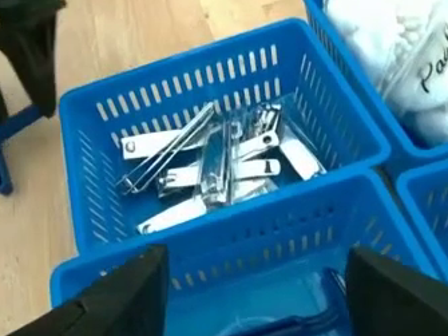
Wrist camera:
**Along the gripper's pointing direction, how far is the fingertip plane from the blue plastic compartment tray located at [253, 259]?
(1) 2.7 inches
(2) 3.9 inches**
2

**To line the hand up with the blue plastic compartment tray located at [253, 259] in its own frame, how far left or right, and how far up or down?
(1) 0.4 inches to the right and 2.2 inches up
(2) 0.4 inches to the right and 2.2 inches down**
2

